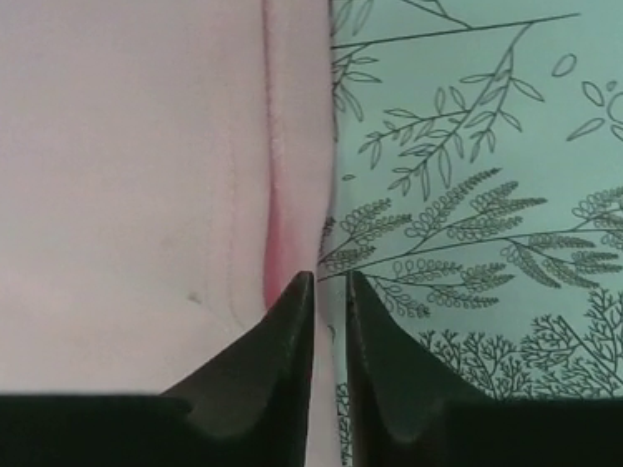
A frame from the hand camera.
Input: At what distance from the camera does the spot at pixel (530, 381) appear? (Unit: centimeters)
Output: Approx. 17.6 centimeters.
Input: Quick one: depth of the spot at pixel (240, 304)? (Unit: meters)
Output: Approx. 0.187 meters.
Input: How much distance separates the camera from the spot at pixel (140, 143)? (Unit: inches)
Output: Approx. 7.0 inches.
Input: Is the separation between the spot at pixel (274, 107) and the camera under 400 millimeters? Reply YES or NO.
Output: YES.
